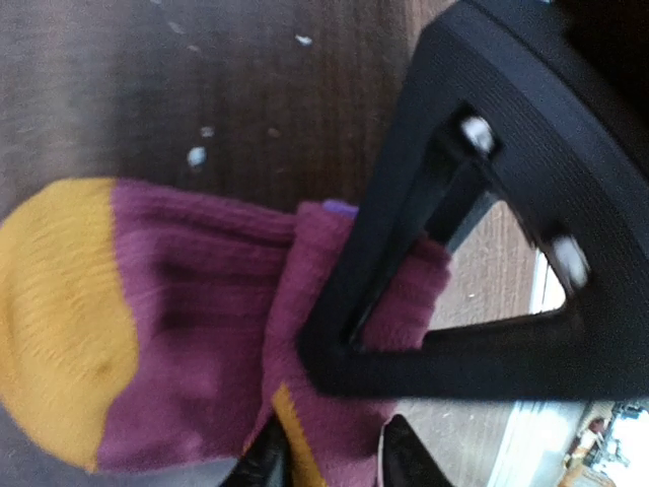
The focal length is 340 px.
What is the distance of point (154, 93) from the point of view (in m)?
0.066

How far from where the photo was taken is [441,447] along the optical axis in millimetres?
164

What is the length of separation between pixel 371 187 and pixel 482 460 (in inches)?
9.56

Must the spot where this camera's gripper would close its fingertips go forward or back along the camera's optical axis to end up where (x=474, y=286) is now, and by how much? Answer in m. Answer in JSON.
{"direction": "forward", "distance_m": 0.054}

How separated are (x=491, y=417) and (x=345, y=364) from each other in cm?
18.2

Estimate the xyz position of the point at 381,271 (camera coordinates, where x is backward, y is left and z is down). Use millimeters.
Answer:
(-67, -10, 3)

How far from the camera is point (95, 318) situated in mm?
62

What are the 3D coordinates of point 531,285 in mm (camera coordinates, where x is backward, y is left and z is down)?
(-187, -122, 20)

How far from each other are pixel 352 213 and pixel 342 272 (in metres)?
0.015

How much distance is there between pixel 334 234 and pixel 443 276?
27 mm

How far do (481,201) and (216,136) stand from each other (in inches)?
2.74

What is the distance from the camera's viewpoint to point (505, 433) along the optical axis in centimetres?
22.0

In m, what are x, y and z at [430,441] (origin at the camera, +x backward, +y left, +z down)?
(-0.155, -0.051, 0.098)

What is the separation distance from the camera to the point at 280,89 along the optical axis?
0.083 metres

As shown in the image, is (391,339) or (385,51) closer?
(391,339)

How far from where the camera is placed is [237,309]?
0.083 metres

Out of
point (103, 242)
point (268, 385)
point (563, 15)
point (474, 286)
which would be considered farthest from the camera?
point (474, 286)

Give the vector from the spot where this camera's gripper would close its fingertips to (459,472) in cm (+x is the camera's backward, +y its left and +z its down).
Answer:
(-9.6, -8.5, 9.5)

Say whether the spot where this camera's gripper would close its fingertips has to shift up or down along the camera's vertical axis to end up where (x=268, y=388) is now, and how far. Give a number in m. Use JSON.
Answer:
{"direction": "up", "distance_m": 0.019}

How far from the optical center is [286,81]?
0.273 ft

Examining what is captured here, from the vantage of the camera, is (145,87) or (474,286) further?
(474,286)

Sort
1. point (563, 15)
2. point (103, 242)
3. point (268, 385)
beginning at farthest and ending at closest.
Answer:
point (268, 385) → point (103, 242) → point (563, 15)

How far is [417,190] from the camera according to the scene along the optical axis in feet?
0.187

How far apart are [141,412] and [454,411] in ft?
0.496

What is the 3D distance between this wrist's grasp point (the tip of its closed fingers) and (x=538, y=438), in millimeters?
329

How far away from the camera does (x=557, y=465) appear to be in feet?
1.435

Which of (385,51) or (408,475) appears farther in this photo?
(385,51)
